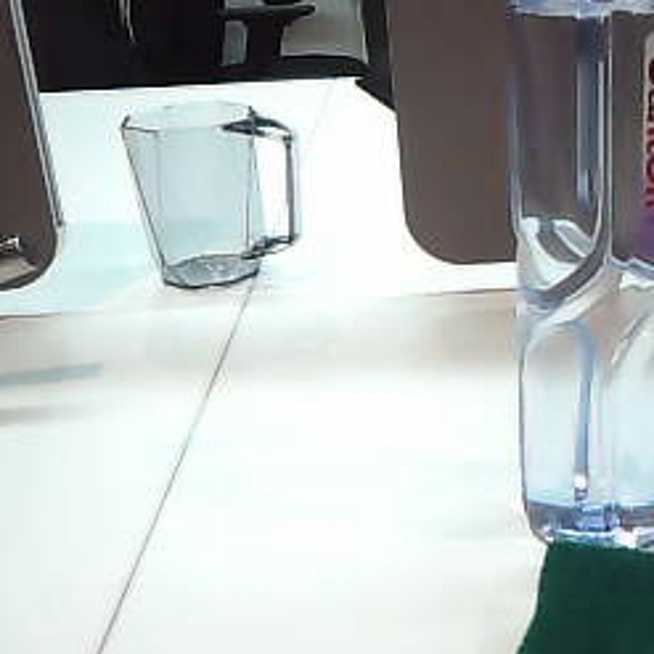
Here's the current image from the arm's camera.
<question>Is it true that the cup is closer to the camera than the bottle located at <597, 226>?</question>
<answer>No</answer>
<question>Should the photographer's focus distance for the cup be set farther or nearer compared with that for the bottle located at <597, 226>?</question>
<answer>Farther</answer>
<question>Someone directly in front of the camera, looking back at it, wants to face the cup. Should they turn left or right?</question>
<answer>Right</answer>
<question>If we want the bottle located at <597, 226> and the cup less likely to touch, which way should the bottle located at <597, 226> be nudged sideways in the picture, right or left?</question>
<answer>Right</answer>
